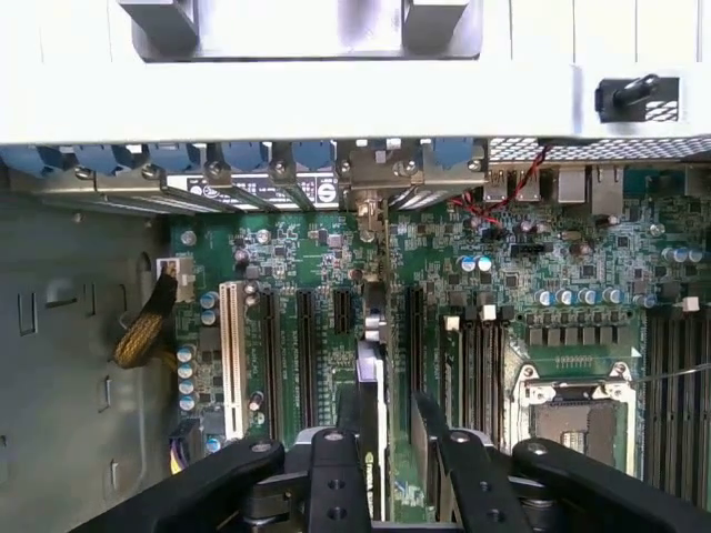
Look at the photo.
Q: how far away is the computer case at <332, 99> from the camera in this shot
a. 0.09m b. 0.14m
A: a.
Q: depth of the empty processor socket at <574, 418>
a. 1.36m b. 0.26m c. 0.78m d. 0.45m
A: b.
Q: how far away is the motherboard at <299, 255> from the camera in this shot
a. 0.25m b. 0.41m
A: a.
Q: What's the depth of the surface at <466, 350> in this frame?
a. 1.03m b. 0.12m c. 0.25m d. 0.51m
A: c.
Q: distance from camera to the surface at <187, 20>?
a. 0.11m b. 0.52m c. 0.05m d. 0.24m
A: d.
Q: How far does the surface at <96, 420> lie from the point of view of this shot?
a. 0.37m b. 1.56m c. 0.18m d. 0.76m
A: c.
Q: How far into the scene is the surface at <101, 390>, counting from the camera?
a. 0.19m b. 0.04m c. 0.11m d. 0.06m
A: a.
